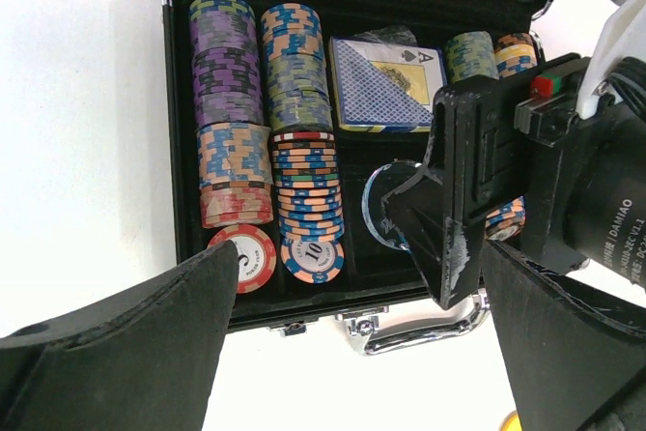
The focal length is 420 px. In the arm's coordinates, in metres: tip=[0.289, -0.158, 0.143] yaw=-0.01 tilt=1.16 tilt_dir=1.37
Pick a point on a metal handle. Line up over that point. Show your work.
Metal handle: pixel (372, 343)
Going straight down, the gripper lands at: (290, 270)
Gap right in the image ≈ 0.062 m
Gap up in the image ≈ -0.045 m
Image right, in the arm's axes = (cos(yaw), sin(yaw)) = (cos(-0.01), sin(-0.01)) = (1.000, -0.010)
Image up, in the arm's axes = (-sin(yaw), cos(yaw)) = (0.010, 1.000)
Move = gap right × image right + gap up × image up = 0.062 × (1.000, -0.010) + (-0.045) × (0.010, 1.000) = (0.062, -0.046) m
Target = tip + move = (0.289, -0.158) + (0.062, -0.046) = (0.351, -0.204) m
Distance to move = √(0.062² + (-0.046)²) = 0.077 m
Lined up before the move (within 0.02 m)? 0.077 ≥ 0.02, so no
